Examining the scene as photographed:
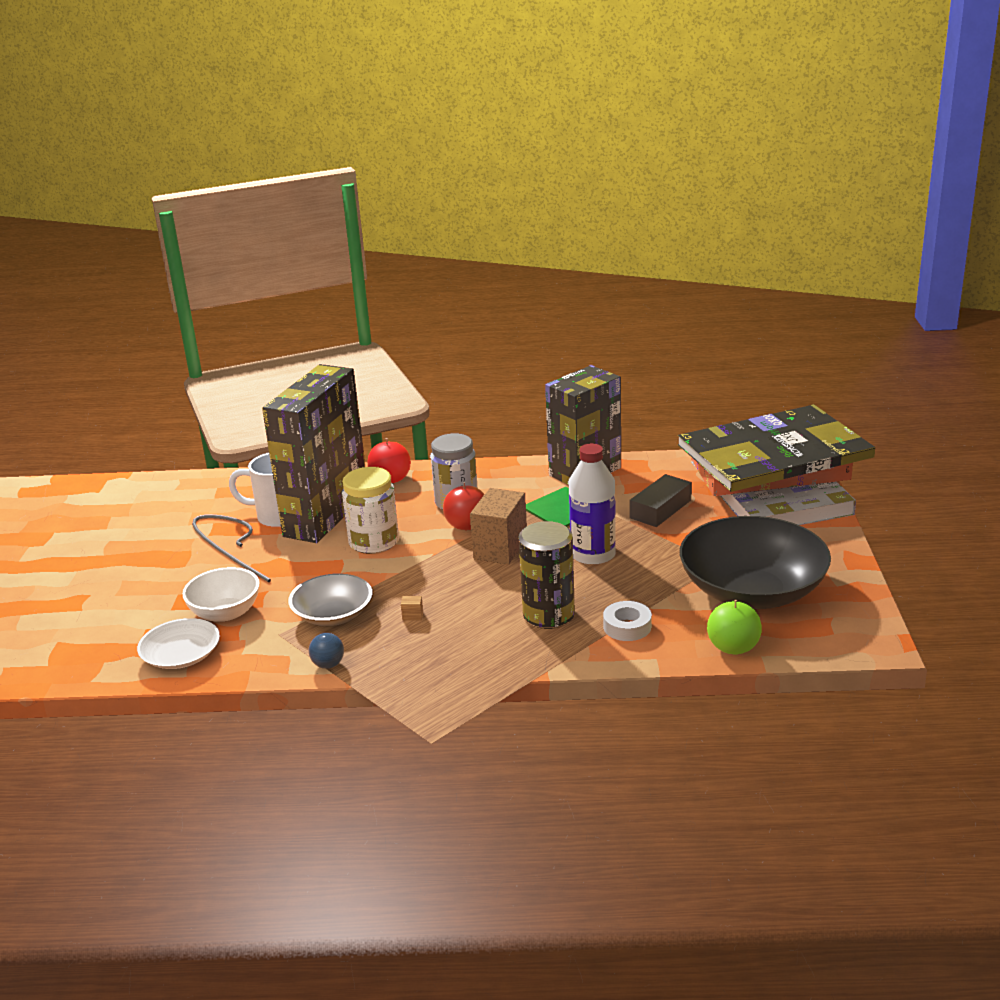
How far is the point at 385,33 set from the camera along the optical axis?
174.20 inches

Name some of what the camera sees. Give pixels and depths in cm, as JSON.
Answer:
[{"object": "ball", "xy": [326, 650], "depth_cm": 150.8}, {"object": "box", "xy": [313, 449], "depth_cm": 174.2}]

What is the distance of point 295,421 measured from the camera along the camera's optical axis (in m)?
1.700

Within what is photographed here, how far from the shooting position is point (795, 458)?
177.7 centimetres

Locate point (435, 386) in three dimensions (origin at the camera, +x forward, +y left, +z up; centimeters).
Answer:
(373.6, 19.0, 33.5)

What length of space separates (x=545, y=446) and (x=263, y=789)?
1397mm

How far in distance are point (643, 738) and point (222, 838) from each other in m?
0.766

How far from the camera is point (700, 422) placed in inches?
135.24

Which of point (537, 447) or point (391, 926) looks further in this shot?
point (537, 447)

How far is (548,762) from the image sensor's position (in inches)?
89.55

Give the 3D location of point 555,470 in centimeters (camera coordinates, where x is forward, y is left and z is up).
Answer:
(191.3, -8.4, 4.5)

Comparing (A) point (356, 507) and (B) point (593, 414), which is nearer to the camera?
(A) point (356, 507)

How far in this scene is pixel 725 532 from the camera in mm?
1690

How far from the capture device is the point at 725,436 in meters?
1.847

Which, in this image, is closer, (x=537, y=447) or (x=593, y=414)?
(x=593, y=414)

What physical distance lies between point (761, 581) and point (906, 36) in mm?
2716

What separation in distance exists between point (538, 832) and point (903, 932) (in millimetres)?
593

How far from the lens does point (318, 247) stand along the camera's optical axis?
2701 millimetres
